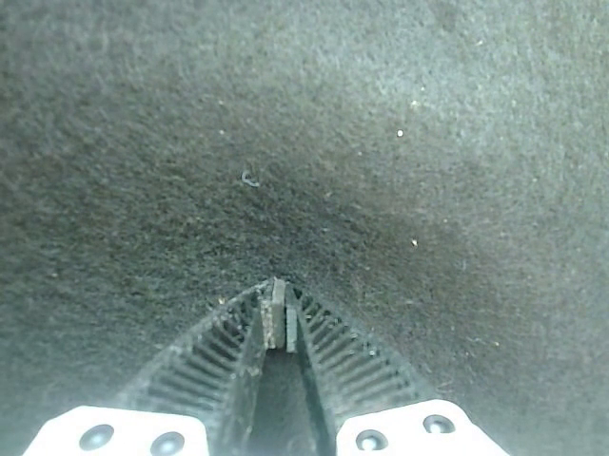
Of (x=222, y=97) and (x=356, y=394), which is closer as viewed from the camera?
(x=356, y=394)

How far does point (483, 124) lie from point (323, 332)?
83mm

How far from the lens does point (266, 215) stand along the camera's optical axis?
133 millimetres

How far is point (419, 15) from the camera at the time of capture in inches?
5.17

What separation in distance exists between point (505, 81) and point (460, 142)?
25 millimetres

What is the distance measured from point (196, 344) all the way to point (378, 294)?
6.3 centimetres

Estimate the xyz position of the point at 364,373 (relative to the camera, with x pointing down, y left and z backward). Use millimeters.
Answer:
(32, -11, -93)

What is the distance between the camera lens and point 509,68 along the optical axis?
0.137 m

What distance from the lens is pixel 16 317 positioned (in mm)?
122

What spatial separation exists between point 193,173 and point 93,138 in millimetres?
29

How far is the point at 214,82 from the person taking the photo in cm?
12.6

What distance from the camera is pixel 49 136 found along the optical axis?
0.122 m

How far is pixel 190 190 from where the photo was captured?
0.424ft

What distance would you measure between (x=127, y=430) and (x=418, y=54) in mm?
123

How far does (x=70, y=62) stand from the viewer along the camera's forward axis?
0.122 metres

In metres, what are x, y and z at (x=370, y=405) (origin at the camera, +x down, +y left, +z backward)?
(0.035, -0.011, -0.086)

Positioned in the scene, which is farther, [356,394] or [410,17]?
[410,17]

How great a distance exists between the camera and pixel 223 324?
0.107 m

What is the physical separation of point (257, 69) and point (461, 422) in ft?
0.342

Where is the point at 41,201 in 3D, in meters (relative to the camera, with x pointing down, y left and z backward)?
(-0.008, 0.077, -0.123)
